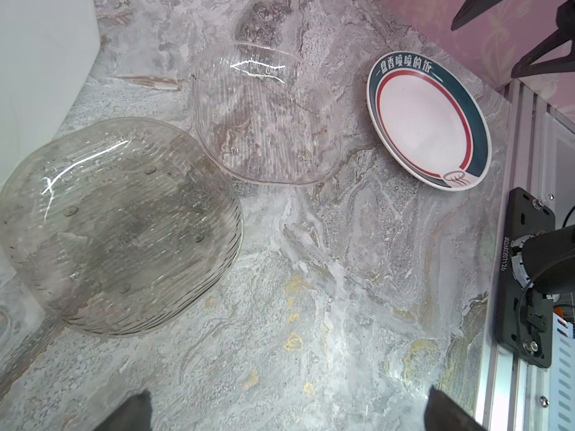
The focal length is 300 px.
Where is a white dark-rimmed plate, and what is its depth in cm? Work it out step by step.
Pixel: (428, 119)
Opposite edges: (375, 63), (481, 179)
Span in pixels = sqrt((481 - 375)**2 + (179 - 63)**2) = 157 px
Actual span ~ 18.3 cm
Distance = focal length * actual span / span in pixels = 300 * 18.3 / 157 = 35.0 cm
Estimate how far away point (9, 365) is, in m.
0.18
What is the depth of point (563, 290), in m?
0.31
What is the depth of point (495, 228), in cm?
36.4
